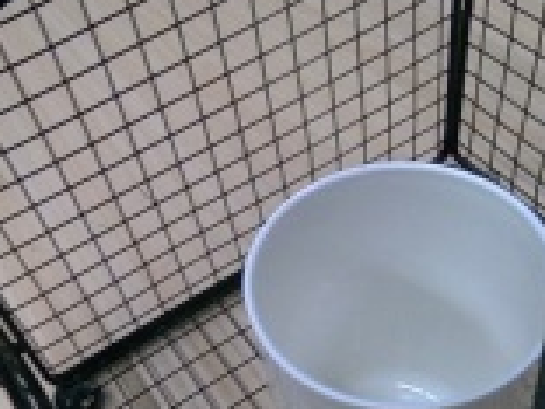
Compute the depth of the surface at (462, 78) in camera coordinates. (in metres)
0.321
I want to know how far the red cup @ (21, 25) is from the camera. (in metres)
No red cup visible
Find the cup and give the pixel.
(400, 344)
